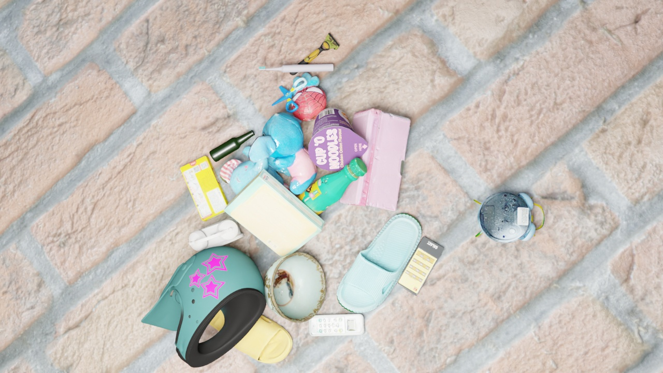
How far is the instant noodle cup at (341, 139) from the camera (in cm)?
112.8
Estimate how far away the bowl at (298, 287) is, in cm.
112.3
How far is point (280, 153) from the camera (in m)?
1.055
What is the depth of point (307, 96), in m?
1.156
